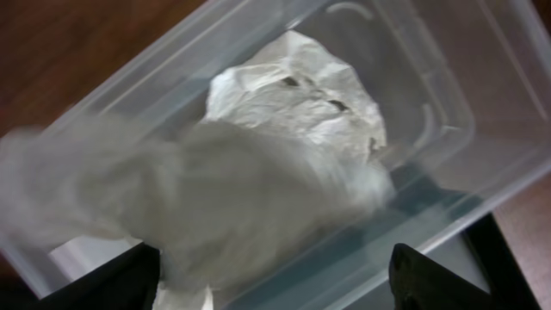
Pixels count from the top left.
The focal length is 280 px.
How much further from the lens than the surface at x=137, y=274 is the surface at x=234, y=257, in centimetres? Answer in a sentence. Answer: The surface at x=234, y=257 is 18 centimeters farther back.
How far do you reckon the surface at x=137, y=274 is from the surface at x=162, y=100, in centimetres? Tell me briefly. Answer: Around 18 centimeters.
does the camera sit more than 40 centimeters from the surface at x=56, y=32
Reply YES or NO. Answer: NO
